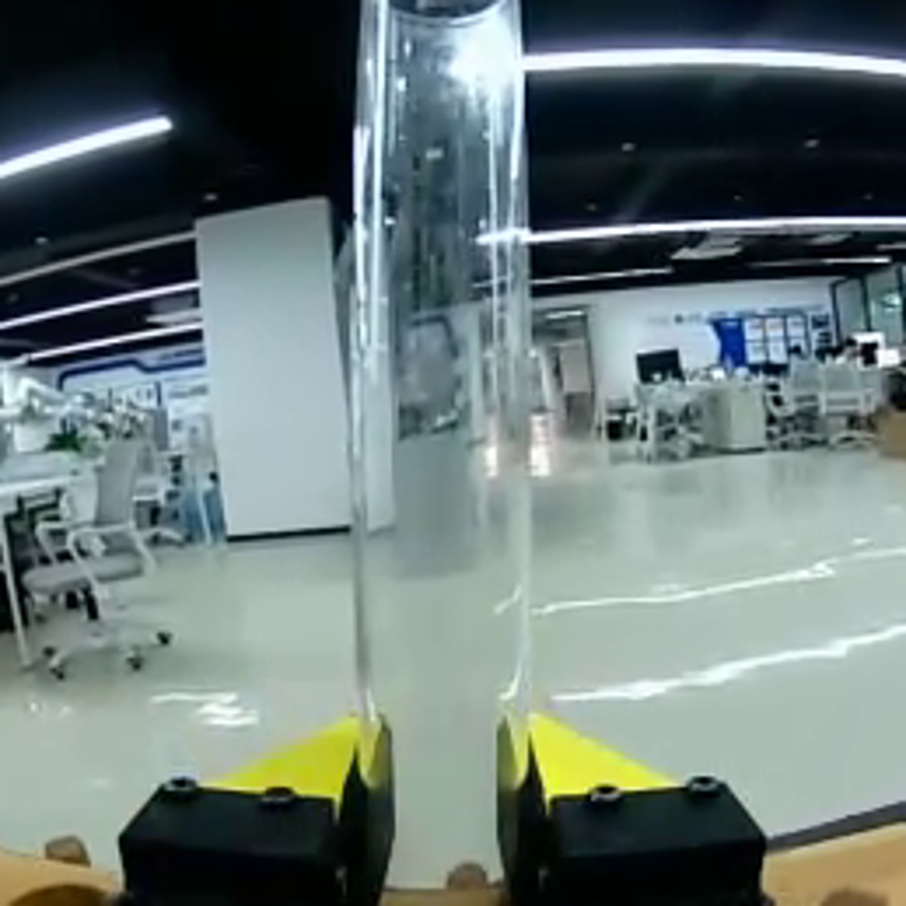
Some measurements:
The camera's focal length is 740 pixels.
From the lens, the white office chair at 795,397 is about 569.8 cm away.
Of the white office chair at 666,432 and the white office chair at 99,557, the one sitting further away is the white office chair at 666,432.
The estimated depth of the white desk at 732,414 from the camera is 576.9 cm.
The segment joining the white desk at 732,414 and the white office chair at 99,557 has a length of 480.9 cm.
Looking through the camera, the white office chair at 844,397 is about 562.9 cm away.
